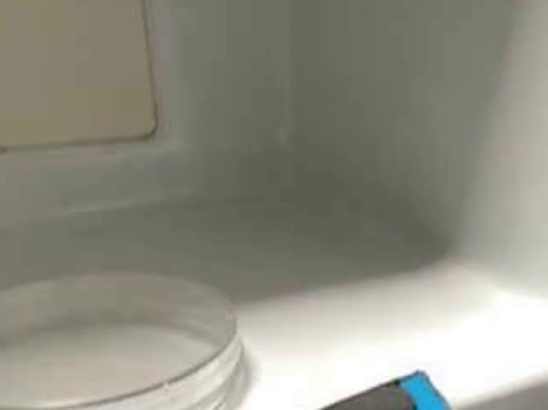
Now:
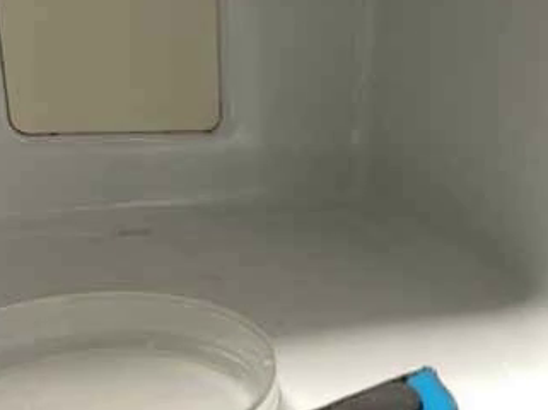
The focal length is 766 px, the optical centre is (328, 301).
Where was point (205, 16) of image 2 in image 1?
[136, 32]
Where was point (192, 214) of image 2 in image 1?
[138, 214]
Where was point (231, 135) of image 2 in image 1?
[168, 139]
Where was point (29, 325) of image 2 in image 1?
[17, 309]
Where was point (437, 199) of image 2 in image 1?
[360, 182]
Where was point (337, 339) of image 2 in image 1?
[283, 303]
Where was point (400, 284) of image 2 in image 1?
[333, 257]
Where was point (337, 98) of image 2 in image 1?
[262, 99]
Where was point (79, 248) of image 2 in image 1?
[39, 250]
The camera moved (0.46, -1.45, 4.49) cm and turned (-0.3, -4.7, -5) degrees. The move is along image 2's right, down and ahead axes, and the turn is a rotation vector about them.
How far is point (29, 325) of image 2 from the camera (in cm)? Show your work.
Same point in image 1: (17, 309)
Lens distortion: small
Corrected for the turn = (17, 309) rotated by (0.3, 4.7, 5) degrees = (89, 281)
Shift in x = 89 - 29 = 60 px
Pixels from centre = 89 - 328 = -239 px
Depth = (focal length · move right - pixels from centre · move ahead) / shift = (766 · 0.46 - (-239) · 4.49) / 60 = (352.36 - (-1073.11)) / 60 = 1425.47 / 60 = 23.8 cm
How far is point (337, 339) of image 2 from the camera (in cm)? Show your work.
Same point in image 1: (283, 303)
Lens distortion: small
Corrected for the turn = (283, 303) rotated by (0.3, 4.7, 5) degrees = (346, 298)
Shift in y = 298 - 339 = -41 px
Pixels from centre = 298 - 301 = -3 px
Depth = (focal length · move down - pixels from centre · move ahead) / shift = (766 · (-1.45) - (-3) · 4.49) / (-41) = (-1110.7 - (-13.47)) / (-41) = -1097.23 / (-41) = 26.8 cm
